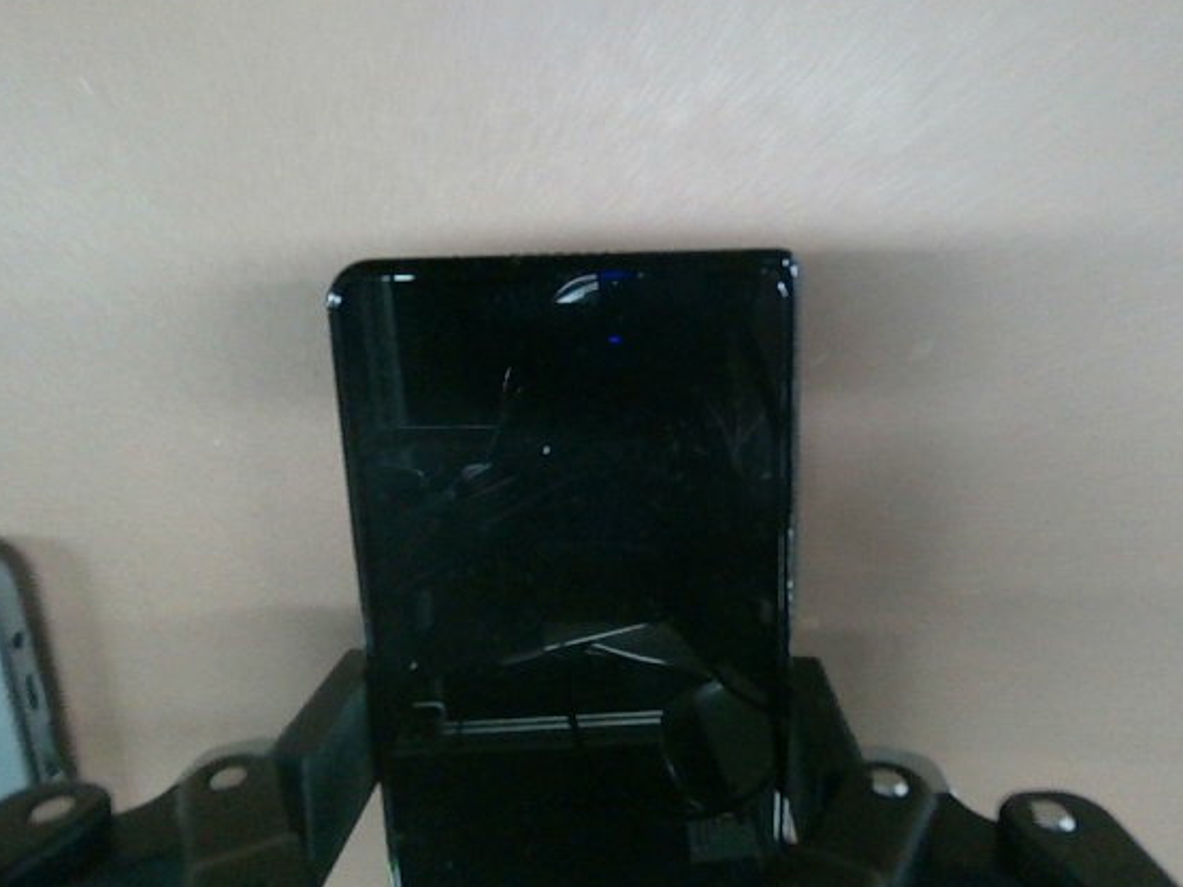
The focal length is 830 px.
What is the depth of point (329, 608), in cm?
16.6
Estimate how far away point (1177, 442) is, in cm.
14.8
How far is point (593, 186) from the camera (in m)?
0.146
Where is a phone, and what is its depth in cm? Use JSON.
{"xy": [570, 425], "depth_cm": 13.1}
